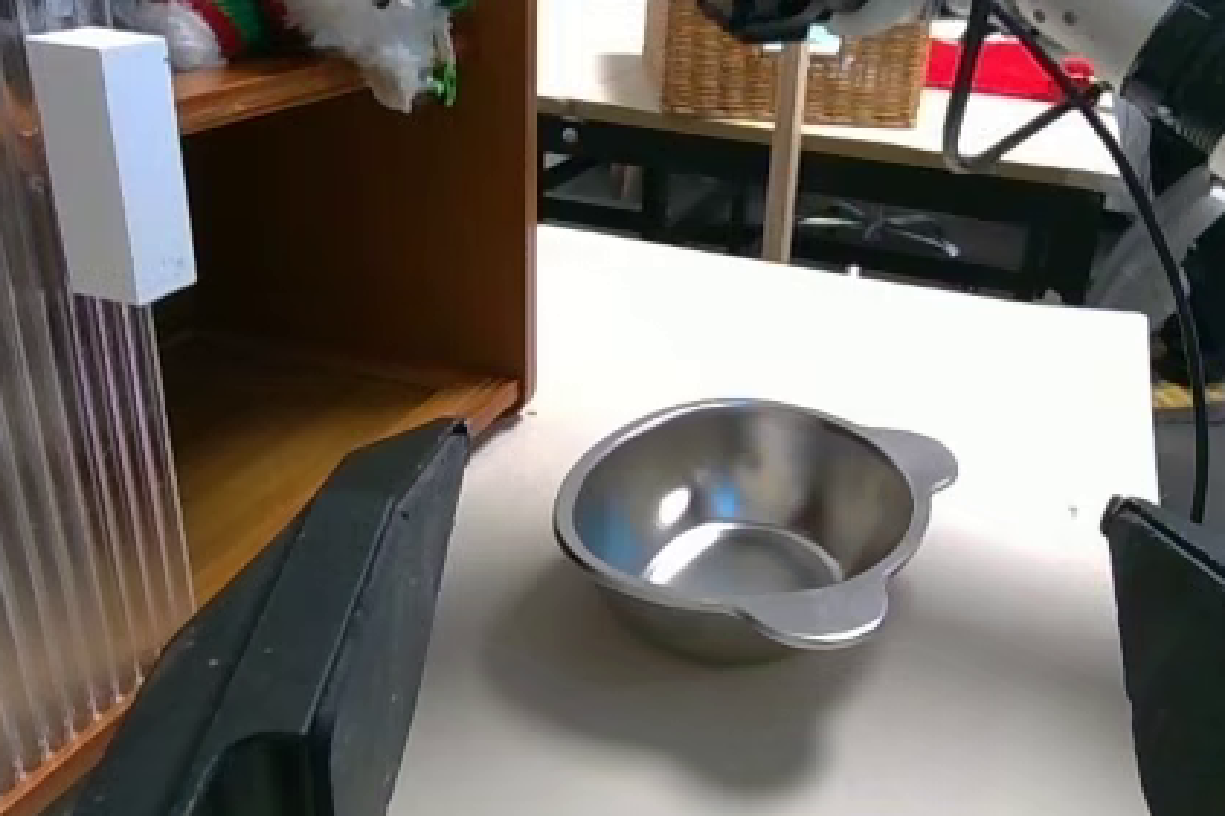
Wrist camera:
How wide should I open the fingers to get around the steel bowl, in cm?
approx. 11.4 centimeters

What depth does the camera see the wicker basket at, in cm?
approx. 120.8 centimeters

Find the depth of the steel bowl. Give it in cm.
approx. 43.6 centimeters

